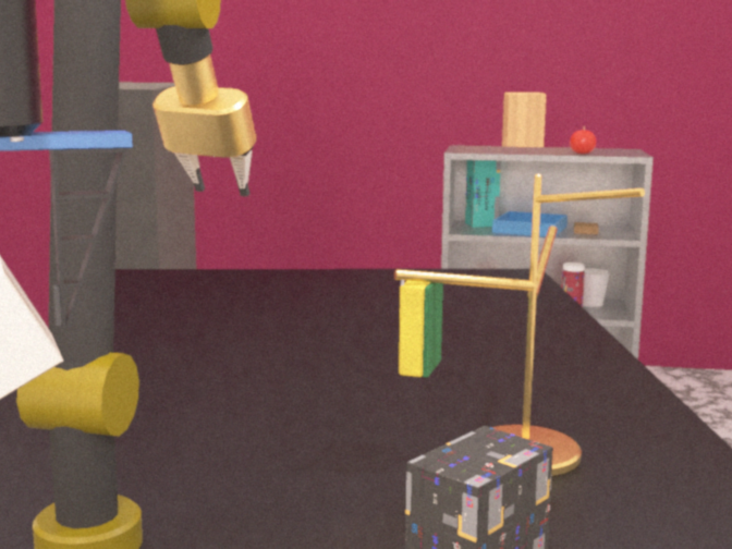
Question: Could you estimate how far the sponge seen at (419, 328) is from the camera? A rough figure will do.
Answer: 1030 millimetres

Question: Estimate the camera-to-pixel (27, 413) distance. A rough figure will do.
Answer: 833 millimetres

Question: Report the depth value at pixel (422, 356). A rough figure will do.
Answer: 1038 millimetres

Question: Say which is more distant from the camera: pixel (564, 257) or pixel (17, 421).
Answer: Pixel (564, 257)

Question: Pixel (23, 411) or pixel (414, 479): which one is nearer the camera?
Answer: Pixel (414, 479)

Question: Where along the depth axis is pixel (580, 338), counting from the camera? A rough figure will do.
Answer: 1585 millimetres

